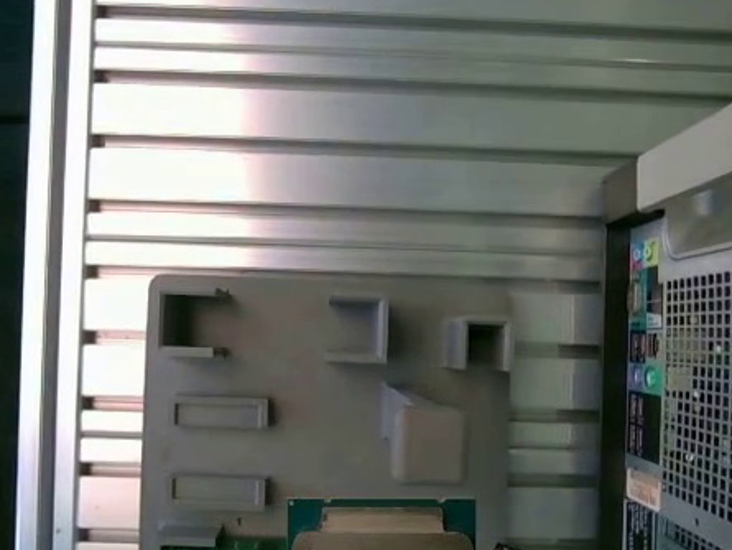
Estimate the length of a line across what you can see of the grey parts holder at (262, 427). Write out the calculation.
Actual size ≈ 21.7 cm
Edge pixels: (144, 449), (508, 456)
Apparent size = √((508 - 144)² + (456 - 449)²) = 364 px
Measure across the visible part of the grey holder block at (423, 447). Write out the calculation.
Actual size ≈ 3.2 cm
Edge pixels: (423, 399), (423, 483)
Apparent size = 483 - 399 = 84 px
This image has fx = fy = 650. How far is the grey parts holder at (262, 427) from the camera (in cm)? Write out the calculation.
Distance = focal length × actual size / apparent size = 650 × 21.7 / 364 = 38.8 cm
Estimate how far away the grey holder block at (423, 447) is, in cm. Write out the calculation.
Distance = focal length × actual size / apparent size = 650 × 3.2 / 84 = 24.8 cm
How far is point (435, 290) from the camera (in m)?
0.393
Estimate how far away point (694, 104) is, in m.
0.401
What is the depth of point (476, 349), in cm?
38.2
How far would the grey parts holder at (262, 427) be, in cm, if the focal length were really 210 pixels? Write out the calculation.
Distance = focal length × actual size / apparent size = 210 × 21.7 / 364 = 12.5 cm
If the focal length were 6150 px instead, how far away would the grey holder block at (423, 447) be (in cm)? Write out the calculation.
Distance = focal length × actual size / apparent size = 6150 × 3.2 / 84 = 234.3 cm
